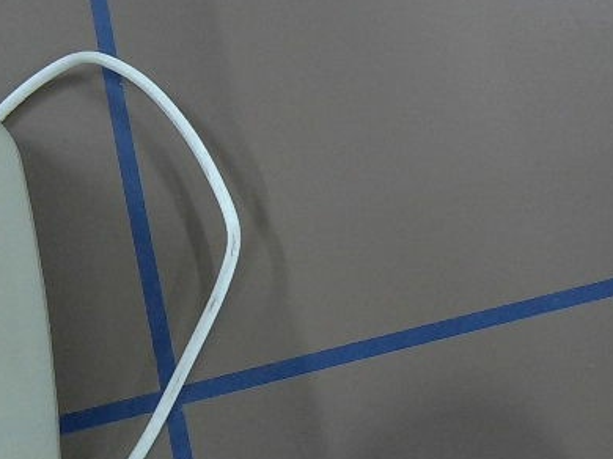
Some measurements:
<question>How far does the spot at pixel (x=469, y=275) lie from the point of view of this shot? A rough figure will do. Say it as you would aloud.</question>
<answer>Forty-two centimetres</answer>
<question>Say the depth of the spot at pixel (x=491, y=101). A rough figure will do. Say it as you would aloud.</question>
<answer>Forty-four centimetres</answer>
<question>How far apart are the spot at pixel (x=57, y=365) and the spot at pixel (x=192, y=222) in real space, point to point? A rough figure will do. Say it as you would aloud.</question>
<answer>Eleven centimetres</answer>
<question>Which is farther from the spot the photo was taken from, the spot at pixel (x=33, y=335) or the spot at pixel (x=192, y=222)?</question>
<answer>The spot at pixel (x=192, y=222)</answer>
